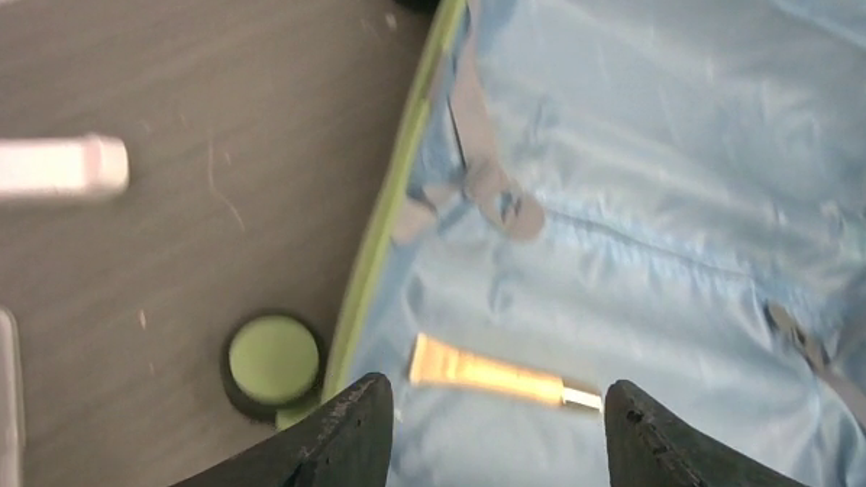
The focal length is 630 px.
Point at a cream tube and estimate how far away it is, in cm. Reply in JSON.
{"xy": [449, 365], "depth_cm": 38.9}
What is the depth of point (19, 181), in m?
0.336
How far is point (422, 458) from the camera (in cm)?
39.1
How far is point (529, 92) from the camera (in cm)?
44.6
